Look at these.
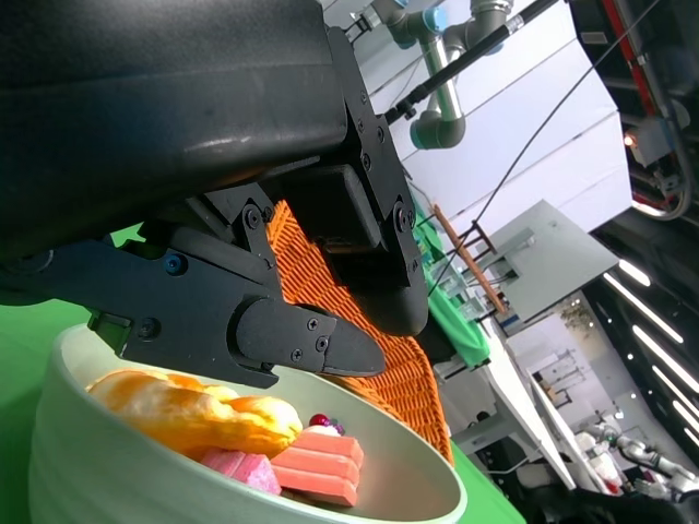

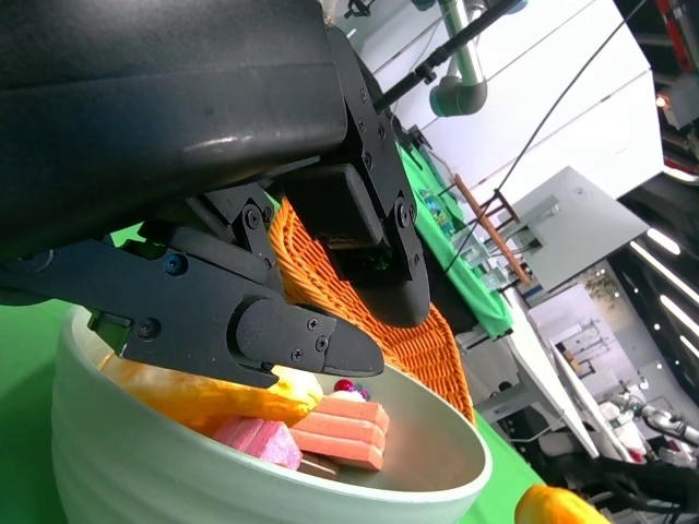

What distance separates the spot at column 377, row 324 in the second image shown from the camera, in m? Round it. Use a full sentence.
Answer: From the lens, the spot at column 377, row 324 in the second image shown is about 0.5 meters away.
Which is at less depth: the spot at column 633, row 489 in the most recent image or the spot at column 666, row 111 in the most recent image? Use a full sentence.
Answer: Of the spot at column 633, row 489 in the most recent image and the spot at column 666, row 111 in the most recent image, the camera is closer to the spot at column 633, row 489 in the most recent image.
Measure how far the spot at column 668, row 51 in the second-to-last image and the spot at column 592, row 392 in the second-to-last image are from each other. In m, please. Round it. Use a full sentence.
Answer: The straight-line distance between the spot at column 668, row 51 in the second-to-last image and the spot at column 592, row 392 in the second-to-last image is 3.7 meters.
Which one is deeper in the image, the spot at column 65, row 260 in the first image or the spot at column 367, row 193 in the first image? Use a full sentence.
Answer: In terms of distance to the camera, between the spot at column 367, row 193 in the first image and the spot at column 65, row 260 in the first image the larger belongs to the spot at column 367, row 193 in the first image.
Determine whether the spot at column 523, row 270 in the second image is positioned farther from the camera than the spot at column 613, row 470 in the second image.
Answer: no
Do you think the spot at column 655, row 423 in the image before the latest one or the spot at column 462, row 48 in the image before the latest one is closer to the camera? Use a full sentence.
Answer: Comparing the spot at column 655, row 423 in the image before the latest one with the spot at column 462, row 48 in the image before the latest one, the nearer to the camera is the spot at column 462, row 48 in the image before the latest one.
